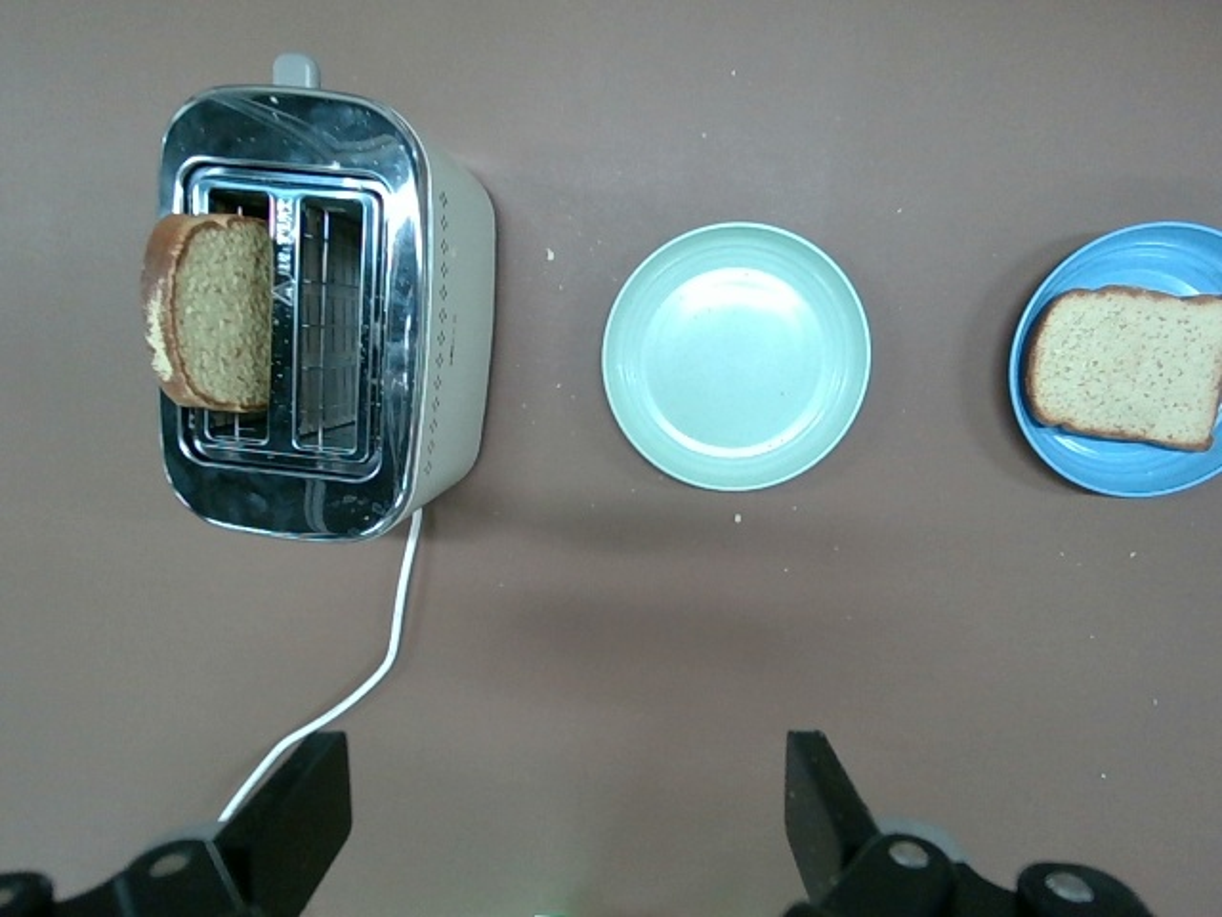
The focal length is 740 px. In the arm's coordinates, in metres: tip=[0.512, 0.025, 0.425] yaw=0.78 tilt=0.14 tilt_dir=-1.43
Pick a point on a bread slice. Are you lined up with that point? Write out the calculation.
Bread slice: at (205, 285)
Going straight down, the gripper lands at: (647, 441)
Offset right in the image ≈ -0.221 m
Offset up in the image ≈ 0.114 m
Image right, in the arm's axes = (cos(yaw), sin(yaw)) = (cos(0.78), sin(0.78)) = (0.711, 0.703)
Image up, in the arm's axes = (-sin(yaw), cos(yaw)) = (-0.703, 0.711)
Move = offset right · image right + offset up · image up = -0.221 · (0.711, 0.703) + 0.114 · (-0.703, 0.711) = (-0.237, -0.074) m
Goal = tip + move = (0.512, 0.025) + (-0.237, -0.074) = (0.275, -0.049) m
Length of the move = √((-0.237)² + (-0.074)²) = 0.248 m
Lined up (within 0.02 m)? 0.248 ≥ 0.02, so no
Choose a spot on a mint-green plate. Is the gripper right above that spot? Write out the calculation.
Mint-green plate: at (736, 342)
Going straight down, the gripper lands at: (647, 441)
Offset right in the image ≈ 0.067 m
Offset up in the image ≈ 0.073 m
Image right, in the arm's axes = (cos(yaw), sin(yaw)) = (cos(0.78), sin(0.78)) = (0.711, 0.703)
Image up, in the arm's axes = (-sin(yaw), cos(yaw)) = (-0.703, 0.711)
Move = offset right · image right + offset up · image up = 0.067 · (0.711, 0.703) + 0.073 · (-0.703, 0.711) = (-0.004, 0.099) m
Goal = tip + move = (0.512, 0.025) + (-0.004, 0.099) = (0.508, 0.124) m
Length of the move = √((-0.004)² + 0.099²) = 0.099 m
Lined up (within 0.02 m)? 0.099 ≥ 0.02, so no
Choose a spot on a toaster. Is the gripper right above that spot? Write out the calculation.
Toaster: at (379, 224)
Going straight down, the gripper lands at: (647, 441)
Offset right in the image ≈ -0.137 m
Offset up in the image ≈ 0.145 m
Image right, in the arm's axes = (cos(yaw), sin(yaw)) = (cos(0.78), sin(0.78)) = (0.711, 0.703)
Image up, in the arm's axes = (-sin(yaw), cos(yaw)) = (-0.703, 0.711)
Move = offset right · image right + offset up · image up = -0.137 · (0.711, 0.703) + 0.145 · (-0.703, 0.711) = (-0.199, 0.007) m
Goal = tip + move = (0.512, 0.025) + (-0.199, 0.007) = (0.313, 0.032) m
Length of the move = √((-0.199)² + 0.007²) = 0.199 m
Lined up (within 0.02 m)? 0.199 ≥ 0.02, so no
